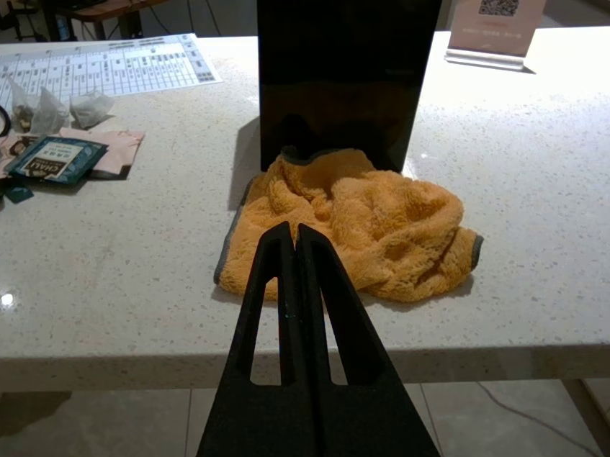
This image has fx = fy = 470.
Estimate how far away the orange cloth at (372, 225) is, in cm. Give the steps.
Physical span ≈ 17.3 cm
Opposite edges: (237, 219), (469, 230)
Apparent span = sqrt((469 - 237)^2 + (230 - 219)^2) = 232 px
Depth = focal length * physical span / apparent span = 470 * 17.3 / 232 = 35.0 cm
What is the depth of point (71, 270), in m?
0.34
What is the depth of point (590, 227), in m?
0.38
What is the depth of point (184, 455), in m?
1.07
